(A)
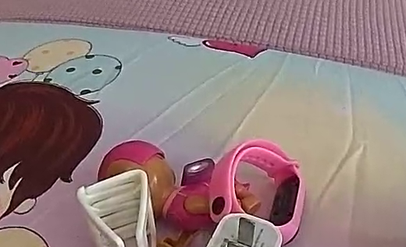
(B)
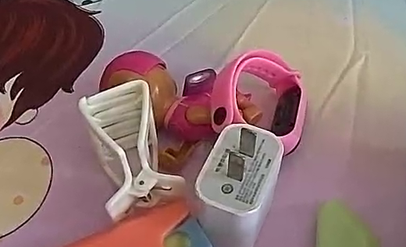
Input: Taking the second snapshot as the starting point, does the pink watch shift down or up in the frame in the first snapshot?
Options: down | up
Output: down
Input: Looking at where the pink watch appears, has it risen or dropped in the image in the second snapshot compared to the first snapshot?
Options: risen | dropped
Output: risen
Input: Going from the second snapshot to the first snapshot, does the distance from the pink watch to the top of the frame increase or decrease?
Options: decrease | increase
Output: increase
